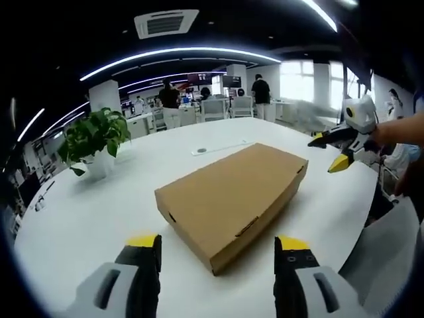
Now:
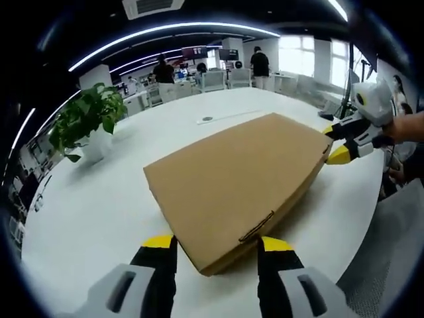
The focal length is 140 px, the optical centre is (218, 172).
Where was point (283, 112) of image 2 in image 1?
[275, 143]
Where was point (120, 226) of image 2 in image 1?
[116, 239]
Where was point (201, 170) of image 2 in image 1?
[182, 201]
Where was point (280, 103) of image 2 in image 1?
[275, 133]
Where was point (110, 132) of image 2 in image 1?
[114, 155]
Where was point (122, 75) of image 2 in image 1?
[130, 93]
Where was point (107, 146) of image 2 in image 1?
[110, 166]
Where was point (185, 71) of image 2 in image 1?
[190, 95]
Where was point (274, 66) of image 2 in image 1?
[275, 93]
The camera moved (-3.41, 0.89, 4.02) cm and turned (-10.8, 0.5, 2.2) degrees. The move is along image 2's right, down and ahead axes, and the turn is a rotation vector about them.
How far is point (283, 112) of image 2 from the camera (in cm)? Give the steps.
In image 1: (275, 143)
Lens distortion: too large to triangulate
Estimated depth ~ 54.5 cm
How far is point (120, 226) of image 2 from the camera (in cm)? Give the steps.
In image 1: (116, 239)
Lens distortion: too large to triangulate
Estimated depth ~ 20.6 cm
